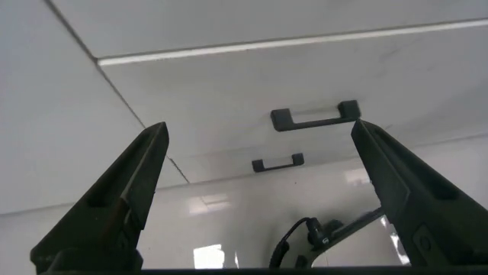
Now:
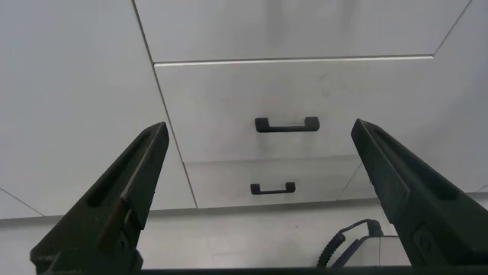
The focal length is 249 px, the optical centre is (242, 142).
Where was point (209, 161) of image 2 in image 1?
[204, 151]
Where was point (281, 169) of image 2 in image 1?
[291, 146]
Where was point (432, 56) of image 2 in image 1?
out of view
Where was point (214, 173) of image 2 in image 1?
[210, 159]
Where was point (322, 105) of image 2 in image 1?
[367, 87]
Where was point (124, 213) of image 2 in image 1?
on the gripper
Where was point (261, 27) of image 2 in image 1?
out of view
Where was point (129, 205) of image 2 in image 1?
on the gripper
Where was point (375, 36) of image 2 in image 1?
out of view
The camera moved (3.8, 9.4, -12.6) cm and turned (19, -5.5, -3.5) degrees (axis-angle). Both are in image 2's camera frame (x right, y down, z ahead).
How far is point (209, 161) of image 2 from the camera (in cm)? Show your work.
In image 1: (204, 151)
Lens distortion: small
Corrected for the turn = (204, 151) rotated by (-19, 5.5, 3.5) degrees = (223, 236)
Parallax in y = 236 - 161 = 75 px
Pixels from centre = 236 - 142 = 94 px
Depth = (focal length × move down - pixels from centre × move ahead) / parallax = (249 × 9.4 - 94 × (-12.6)) / 75 = (2340.6 - (-1184.4)) / 75 = 3525 / 75 = 47.0 cm
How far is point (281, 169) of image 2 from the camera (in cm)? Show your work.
In image 1: (291, 146)
Lens distortion: small
Corrected for the turn = (291, 146) rotated by (-19, 5.5, 3.5) degrees = (318, 238)
Parallax in y = 238 - 169 = 69 px
Pixels from centre = 238 - 142 = 96 px
Depth = (focal length × move down - pixels from centre × move ahead) / parallax = (249 × 9.4 - 96 × (-12.6)) / 69 = (2340.6 - (-1209.6)) / 69 = 3550.2 / 69 = 51.5 cm
